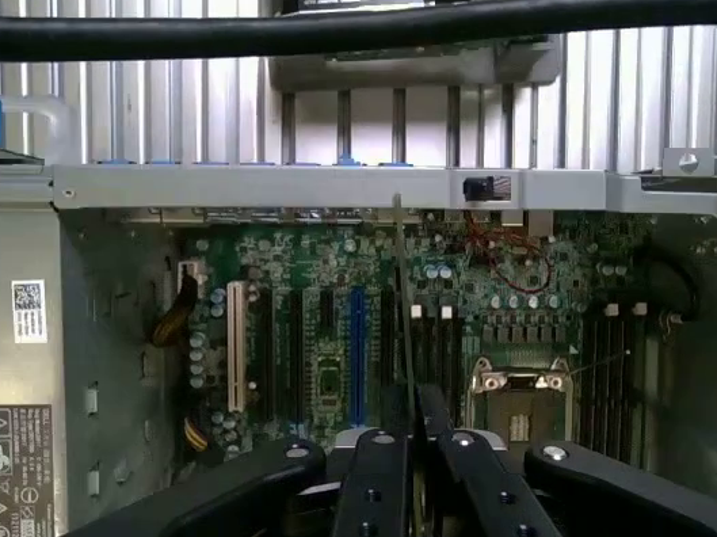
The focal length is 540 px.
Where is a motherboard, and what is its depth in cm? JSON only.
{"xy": [296, 345], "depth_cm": 36.5}
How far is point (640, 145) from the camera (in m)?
0.398
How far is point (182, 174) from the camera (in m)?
0.211
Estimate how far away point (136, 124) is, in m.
0.370
